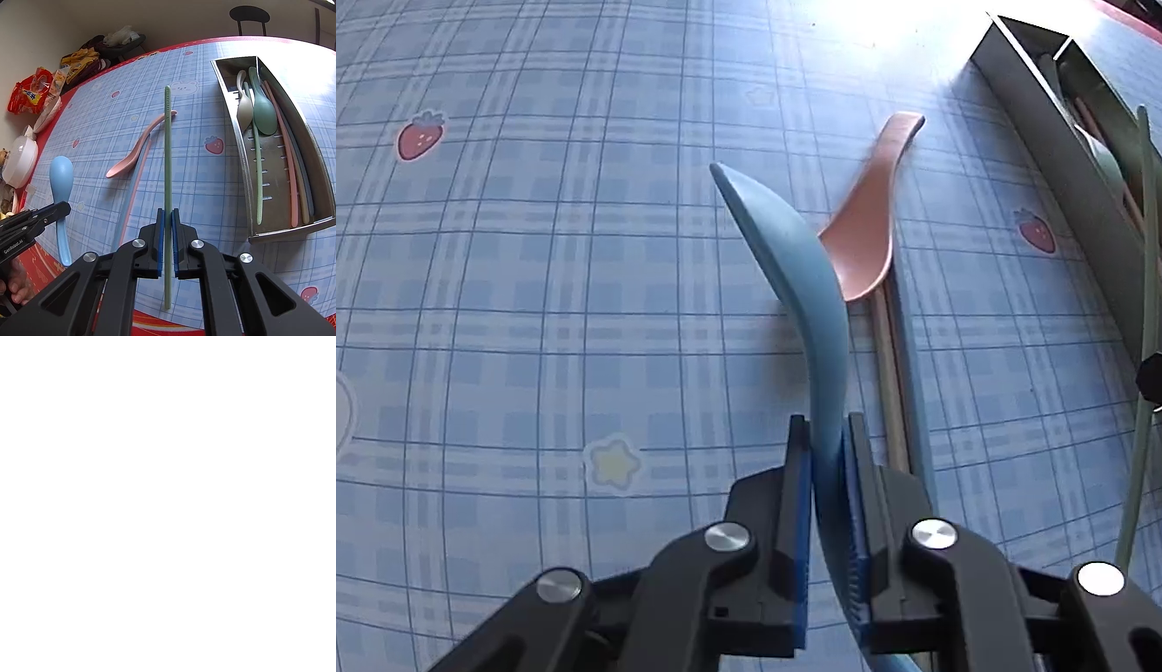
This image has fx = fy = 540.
<question>What depth would a depth sensor at the camera report for the blue spoon at (796, 266)? (Unit: m)</question>
<answer>Around 0.108m.</answer>
<question>What depth would a depth sensor at the camera report for the surface at (531, 36)? (Unit: m)</question>
<answer>Around 0.250m.</answer>
<question>What depth would a depth sensor at the camera report for the surface at (466, 624)? (Unit: m)</question>
<answer>Around 0.142m.</answer>
<question>What depth would a depth sensor at the camera report for the surface at (651, 232)? (Unit: m)</question>
<answer>Around 0.215m.</answer>
<question>What depth would a depth sensor at the camera report for the surface at (966, 609)? (Unit: m)</question>
<answer>Around 0.062m.</answer>
